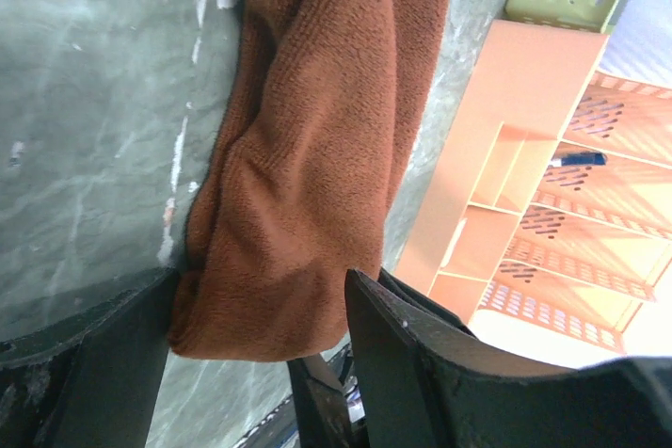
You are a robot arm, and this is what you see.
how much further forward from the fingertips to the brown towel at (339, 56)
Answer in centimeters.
3.7 cm.
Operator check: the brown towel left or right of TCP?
Right.
